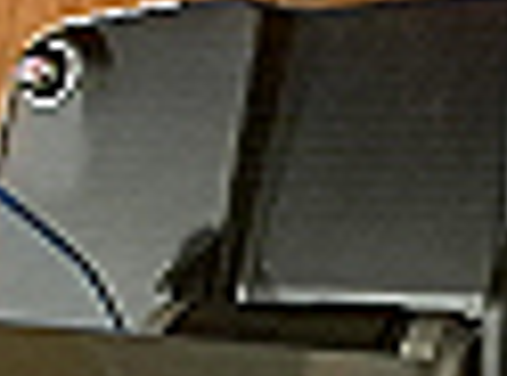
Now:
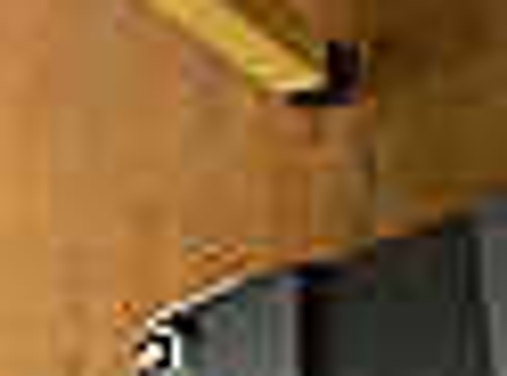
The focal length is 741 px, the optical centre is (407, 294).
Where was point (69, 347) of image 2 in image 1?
out of view
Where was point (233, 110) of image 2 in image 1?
out of view
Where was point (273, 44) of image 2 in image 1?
out of view
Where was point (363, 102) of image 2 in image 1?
out of view
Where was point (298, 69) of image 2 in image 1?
out of view
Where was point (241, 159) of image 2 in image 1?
out of view
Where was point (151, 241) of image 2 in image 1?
out of view
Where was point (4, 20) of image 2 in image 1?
out of view
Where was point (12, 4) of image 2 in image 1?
out of view
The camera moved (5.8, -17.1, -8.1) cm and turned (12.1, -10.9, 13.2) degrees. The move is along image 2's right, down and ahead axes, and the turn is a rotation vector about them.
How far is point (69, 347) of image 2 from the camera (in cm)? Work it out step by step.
Same point in image 1: out of view, so can't triangulate
Depth by eye ≈ 133.2 cm
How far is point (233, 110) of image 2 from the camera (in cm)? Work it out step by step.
Same point in image 1: out of view, so can't triangulate
Depth by eye ≈ 120.8 cm
